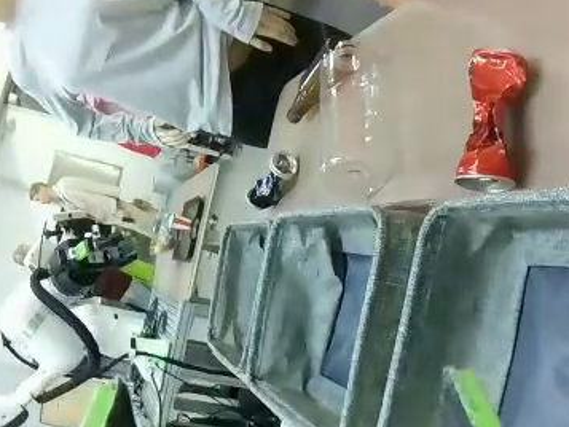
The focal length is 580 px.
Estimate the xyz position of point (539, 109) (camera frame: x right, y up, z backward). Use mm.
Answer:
(216, 90, -451)

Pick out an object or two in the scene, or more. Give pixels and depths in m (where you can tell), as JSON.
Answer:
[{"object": "Can basket", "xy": [558, 214]}, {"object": "red can", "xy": [490, 121], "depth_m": 0.454}]

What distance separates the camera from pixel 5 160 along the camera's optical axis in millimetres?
4757

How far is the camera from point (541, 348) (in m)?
0.377

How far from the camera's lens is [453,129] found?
57.4cm

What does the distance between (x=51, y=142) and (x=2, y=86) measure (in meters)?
0.704

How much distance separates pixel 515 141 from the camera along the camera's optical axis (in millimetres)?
473

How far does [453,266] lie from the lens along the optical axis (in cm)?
42.8

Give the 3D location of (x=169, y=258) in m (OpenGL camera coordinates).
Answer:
(-0.581, -0.229, -2.868)

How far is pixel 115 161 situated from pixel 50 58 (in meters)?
4.084

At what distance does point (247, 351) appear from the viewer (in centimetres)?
73.5

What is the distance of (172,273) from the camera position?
8.754ft

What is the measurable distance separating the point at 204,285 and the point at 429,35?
6.032ft

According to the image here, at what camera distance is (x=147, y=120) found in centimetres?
135.3

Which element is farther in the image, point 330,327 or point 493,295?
point 330,327

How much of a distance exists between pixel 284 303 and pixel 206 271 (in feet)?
5.506

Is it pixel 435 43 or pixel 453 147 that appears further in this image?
pixel 435 43

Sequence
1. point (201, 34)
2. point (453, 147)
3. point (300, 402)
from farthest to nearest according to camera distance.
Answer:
point (201, 34) → point (300, 402) → point (453, 147)
